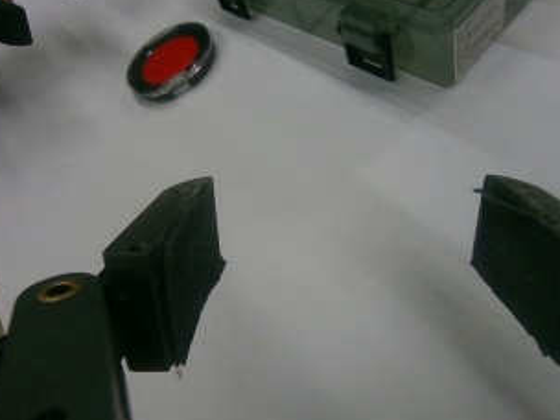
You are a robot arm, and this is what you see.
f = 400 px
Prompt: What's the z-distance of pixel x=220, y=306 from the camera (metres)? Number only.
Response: 0.164

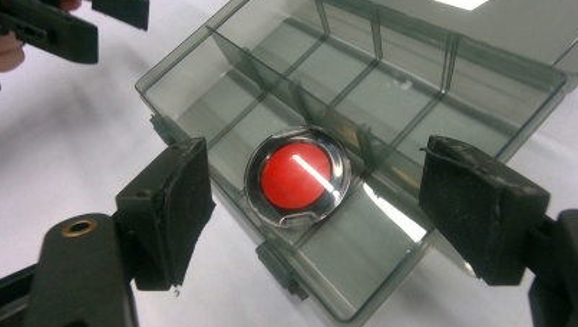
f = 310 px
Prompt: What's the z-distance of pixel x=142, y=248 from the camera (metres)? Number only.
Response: 0.068

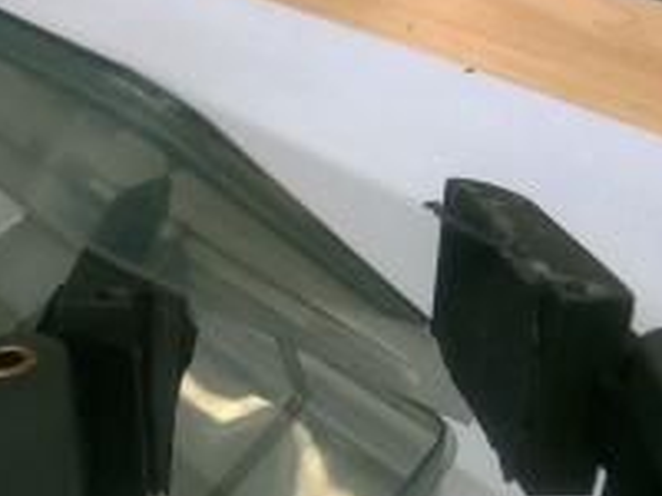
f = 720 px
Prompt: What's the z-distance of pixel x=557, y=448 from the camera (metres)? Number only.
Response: 0.083

